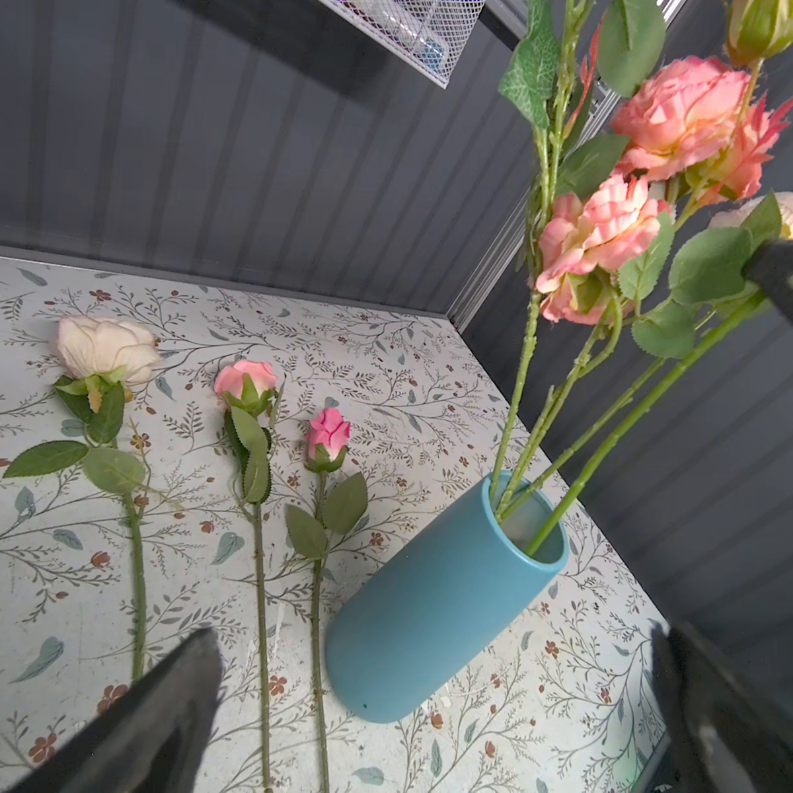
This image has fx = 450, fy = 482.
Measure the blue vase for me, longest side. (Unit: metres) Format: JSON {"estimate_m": 0.218}
